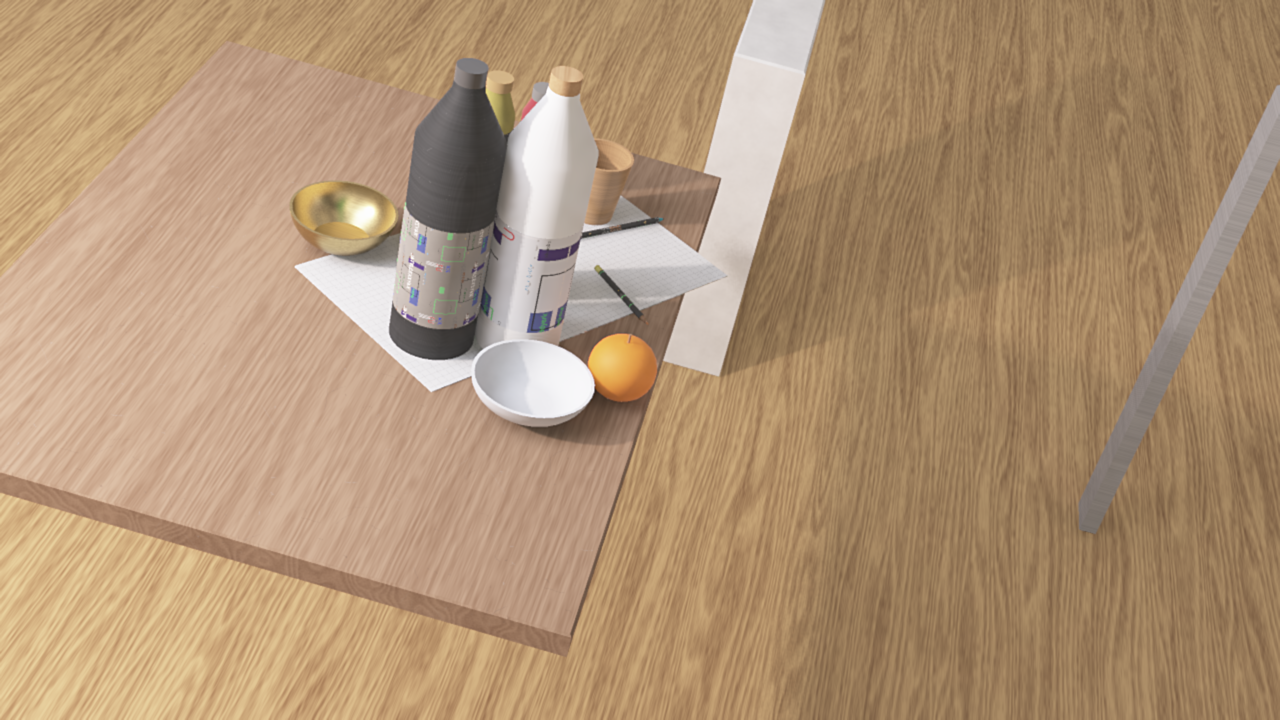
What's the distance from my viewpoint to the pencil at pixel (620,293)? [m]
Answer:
The pencil at pixel (620,293) lies at roughly 1.85 metres from the camera.
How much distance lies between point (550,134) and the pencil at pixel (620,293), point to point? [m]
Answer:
The Euclidean distance from point (550,134) to the pencil at pixel (620,293) measures 0.31 metres.
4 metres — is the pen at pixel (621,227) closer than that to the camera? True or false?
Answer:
True.
